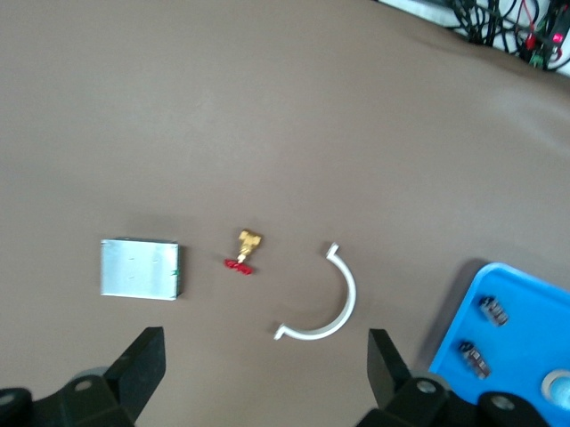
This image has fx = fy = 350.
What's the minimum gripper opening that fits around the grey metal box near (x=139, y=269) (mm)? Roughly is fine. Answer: 133 mm.
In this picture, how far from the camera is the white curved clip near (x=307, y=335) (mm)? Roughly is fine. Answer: 613 mm.
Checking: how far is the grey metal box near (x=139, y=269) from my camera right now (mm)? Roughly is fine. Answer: 592 mm.
